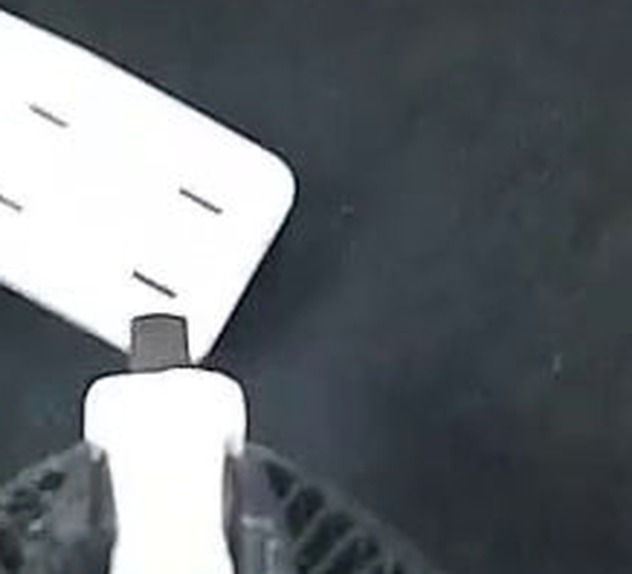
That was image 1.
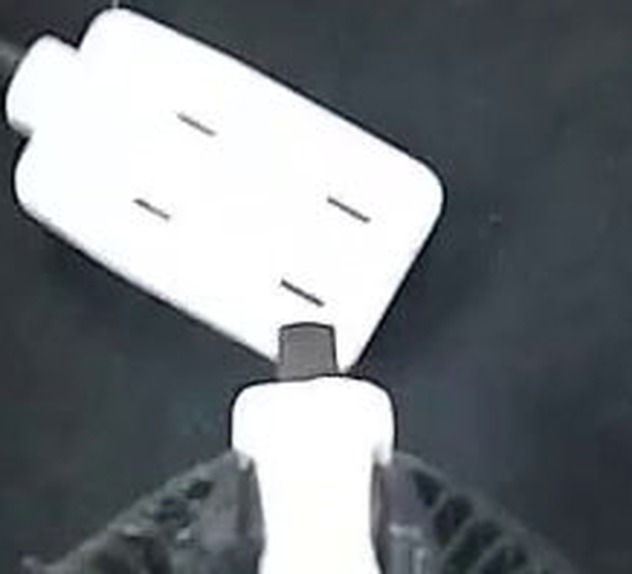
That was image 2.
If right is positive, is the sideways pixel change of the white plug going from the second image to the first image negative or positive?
Negative
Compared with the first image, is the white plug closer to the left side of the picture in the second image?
No
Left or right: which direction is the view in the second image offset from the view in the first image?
Left
